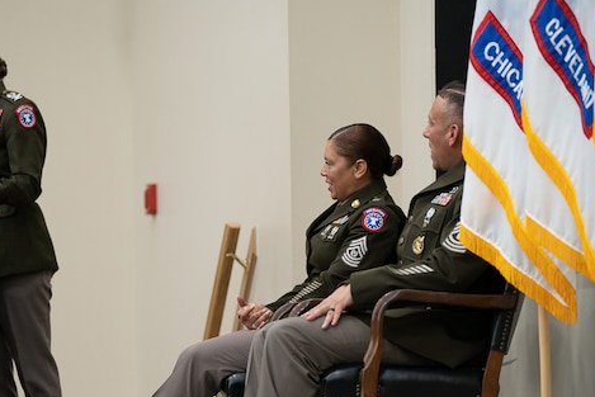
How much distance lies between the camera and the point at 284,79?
1061cm

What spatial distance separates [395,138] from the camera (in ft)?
34.3

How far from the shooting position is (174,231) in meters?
13.2

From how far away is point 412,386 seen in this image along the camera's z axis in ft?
22.8

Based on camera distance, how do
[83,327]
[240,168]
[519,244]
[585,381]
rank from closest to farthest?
[519,244] → [585,381] → [240,168] → [83,327]

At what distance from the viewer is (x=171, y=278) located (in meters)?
13.3

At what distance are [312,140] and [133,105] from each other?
3.84 meters

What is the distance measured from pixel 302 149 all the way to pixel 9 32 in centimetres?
378

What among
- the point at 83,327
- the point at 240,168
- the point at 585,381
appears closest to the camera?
the point at 585,381

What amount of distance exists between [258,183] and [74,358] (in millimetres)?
3051

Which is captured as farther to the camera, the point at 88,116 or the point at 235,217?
the point at 88,116

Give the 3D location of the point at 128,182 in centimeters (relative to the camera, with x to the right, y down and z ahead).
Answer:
(-87, -9, 1422)

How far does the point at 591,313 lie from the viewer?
26.0ft

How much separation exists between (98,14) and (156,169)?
1.09m

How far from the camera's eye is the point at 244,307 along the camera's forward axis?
8467mm

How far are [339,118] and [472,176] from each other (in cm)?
349

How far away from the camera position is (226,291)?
11.7 m

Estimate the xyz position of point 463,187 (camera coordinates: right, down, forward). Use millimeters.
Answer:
(437, -30, 7250)

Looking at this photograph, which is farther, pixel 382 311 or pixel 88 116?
pixel 88 116

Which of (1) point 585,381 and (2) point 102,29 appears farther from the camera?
(2) point 102,29

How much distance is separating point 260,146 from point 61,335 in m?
3.15

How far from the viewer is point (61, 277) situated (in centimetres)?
1398

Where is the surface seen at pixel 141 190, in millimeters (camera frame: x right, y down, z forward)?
(-795, -39, 14009)
